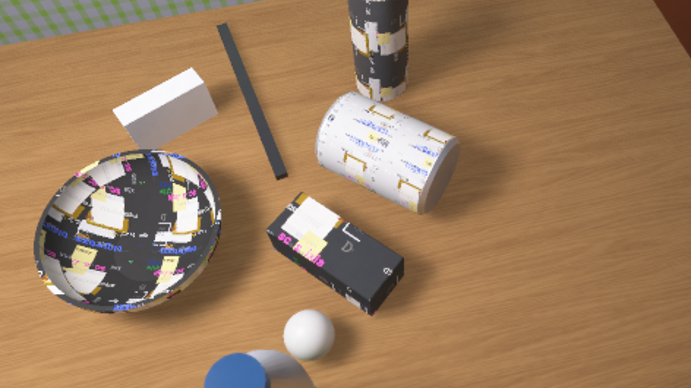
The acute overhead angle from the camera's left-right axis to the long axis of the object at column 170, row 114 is 36 degrees.
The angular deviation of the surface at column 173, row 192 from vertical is 50 degrees.
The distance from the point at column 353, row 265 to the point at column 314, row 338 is 6.5 centimeters.
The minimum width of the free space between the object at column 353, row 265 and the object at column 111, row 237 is 3.6 centimeters.
